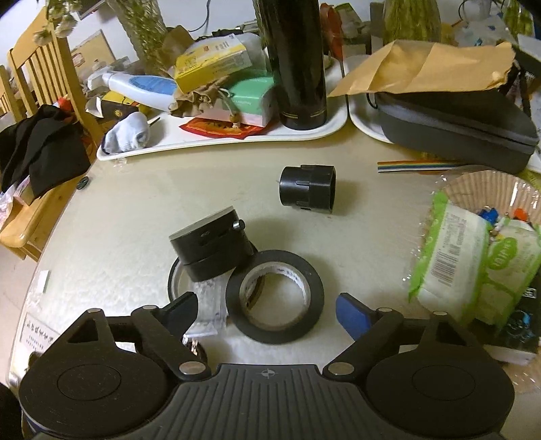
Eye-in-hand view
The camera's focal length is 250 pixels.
direction to move the black cylinder to reach the wipes pack, left or right: right
If the robot picked up the grey case @ (456, 125), it would carry it to the black cylinder by moving it to the left in the frame.
Relative to the grey case @ (456, 125), the black tape roll is on the left in the image.
For the black cylinder to get to the black adapter, it must be dragged across the image to the right.
